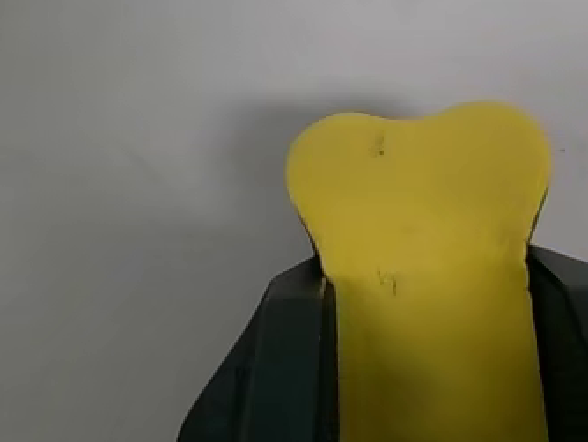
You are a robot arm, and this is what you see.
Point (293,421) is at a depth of 0.064 metres.
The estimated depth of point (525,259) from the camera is 0.088 metres.
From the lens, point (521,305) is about 0.083 metres away.
